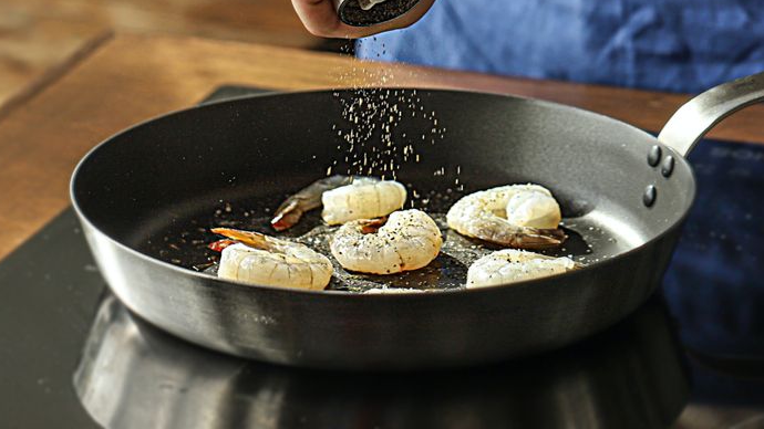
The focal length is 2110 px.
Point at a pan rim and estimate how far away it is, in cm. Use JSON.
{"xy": [379, 294], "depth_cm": 81.5}
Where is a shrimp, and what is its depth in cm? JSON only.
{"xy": [509, 217], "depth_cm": 97.4}
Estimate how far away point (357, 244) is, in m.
0.936
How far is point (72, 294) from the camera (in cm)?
94.9
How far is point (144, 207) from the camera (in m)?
0.993
